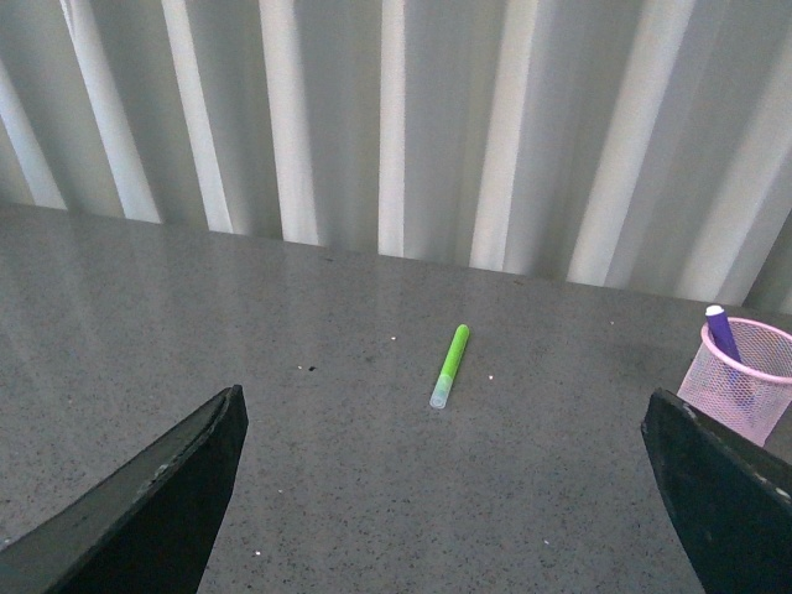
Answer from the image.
- Work out how far the gripper fingertips are from the purple pen.
[A] 73 centimeters
[B] 15 centimeters
[C] 44 centimeters
[D] 26 centimeters
- C
